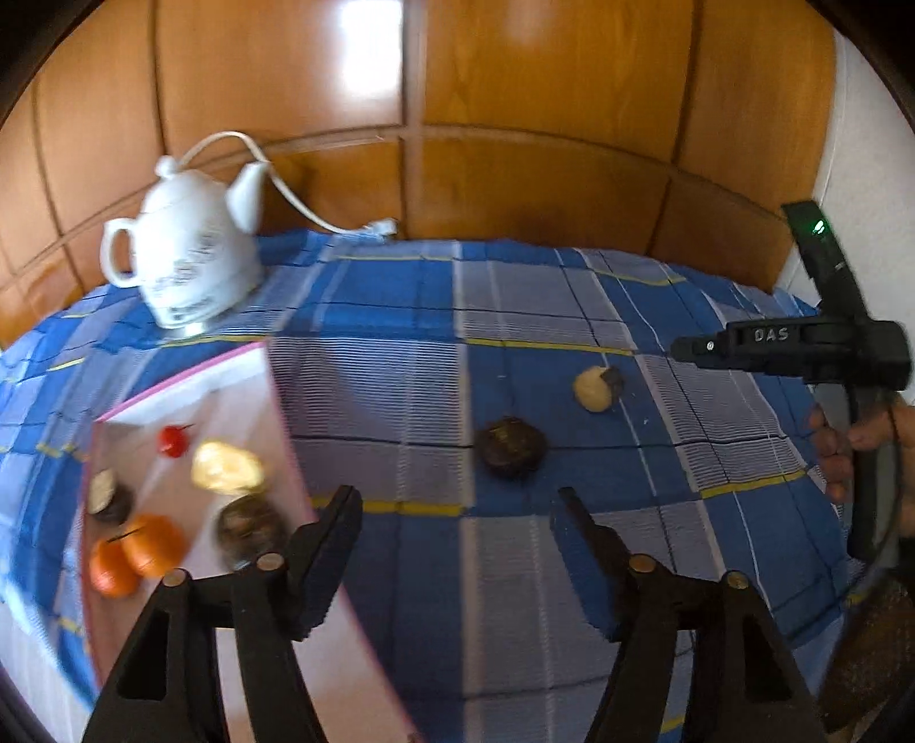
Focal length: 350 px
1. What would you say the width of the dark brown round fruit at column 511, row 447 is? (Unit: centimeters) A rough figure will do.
~4 cm.
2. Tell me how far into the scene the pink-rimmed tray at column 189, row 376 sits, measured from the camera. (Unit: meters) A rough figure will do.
~0.23 m.
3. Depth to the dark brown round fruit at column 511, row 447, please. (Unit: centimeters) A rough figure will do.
~21 cm.
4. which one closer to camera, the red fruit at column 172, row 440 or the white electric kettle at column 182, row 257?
The red fruit.
